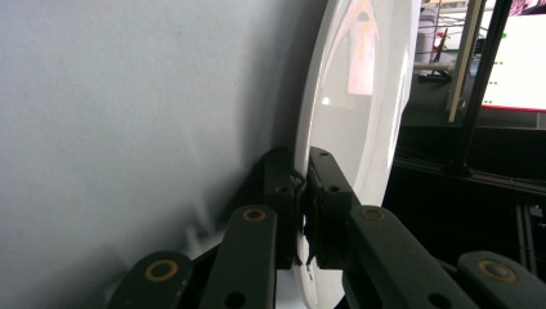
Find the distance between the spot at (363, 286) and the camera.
The spot at (363, 286) has a depth from the camera of 6.6 cm.

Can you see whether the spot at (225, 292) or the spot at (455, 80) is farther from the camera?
Of the spot at (225, 292) and the spot at (455, 80), the one with the larger depth is the spot at (455, 80).

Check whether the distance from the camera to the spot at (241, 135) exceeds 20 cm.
No

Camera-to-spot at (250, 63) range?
Seen from the camera, the spot at (250, 63) lies at a depth of 8.1 cm.

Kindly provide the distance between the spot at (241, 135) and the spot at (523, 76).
The straight-line distance between the spot at (241, 135) and the spot at (523, 76) is 174.8 cm.

